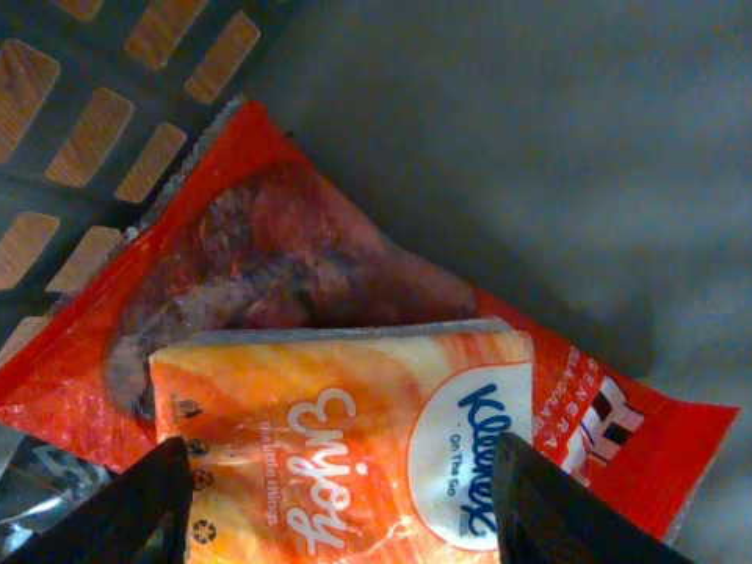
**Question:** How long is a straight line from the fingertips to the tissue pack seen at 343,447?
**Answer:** 0.005 m

